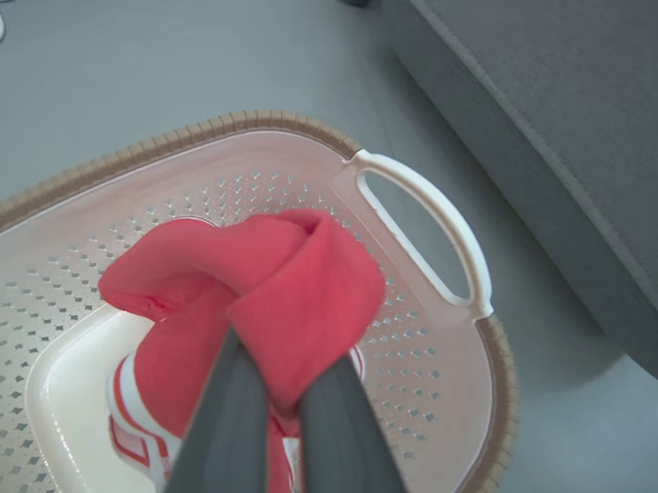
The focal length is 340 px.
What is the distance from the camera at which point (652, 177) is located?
235 millimetres

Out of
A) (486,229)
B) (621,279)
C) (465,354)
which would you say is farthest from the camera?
(486,229)

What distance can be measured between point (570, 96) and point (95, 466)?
44.0 centimetres

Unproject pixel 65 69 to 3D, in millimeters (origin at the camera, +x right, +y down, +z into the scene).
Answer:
(-296, -201, 332)

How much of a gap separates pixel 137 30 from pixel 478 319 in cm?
47.6

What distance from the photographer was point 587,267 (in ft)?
1.024

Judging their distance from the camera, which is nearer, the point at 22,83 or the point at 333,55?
the point at 22,83

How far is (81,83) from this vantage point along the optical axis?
33.2 centimetres

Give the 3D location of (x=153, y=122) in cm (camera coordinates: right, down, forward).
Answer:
(-19.1, -13.5, 33.9)

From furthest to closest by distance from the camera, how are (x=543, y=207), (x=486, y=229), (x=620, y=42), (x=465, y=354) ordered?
1. (x=486, y=229)
2. (x=543, y=207)
3. (x=620, y=42)
4. (x=465, y=354)

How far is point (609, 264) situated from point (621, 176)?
0.079m

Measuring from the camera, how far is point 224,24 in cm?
41.0

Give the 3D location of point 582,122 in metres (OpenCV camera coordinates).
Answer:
(0.183, -0.090, 0.254)

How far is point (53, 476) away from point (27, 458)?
0.023m

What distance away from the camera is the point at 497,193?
42.2cm

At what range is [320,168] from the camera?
0.694ft

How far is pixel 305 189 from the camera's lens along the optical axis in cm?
22.9

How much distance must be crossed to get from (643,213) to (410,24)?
0.845 feet

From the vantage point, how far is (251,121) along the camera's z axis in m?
0.187

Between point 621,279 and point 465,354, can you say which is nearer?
point 465,354

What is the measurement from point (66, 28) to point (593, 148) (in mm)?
547

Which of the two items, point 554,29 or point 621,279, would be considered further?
point 621,279

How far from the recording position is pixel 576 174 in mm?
275
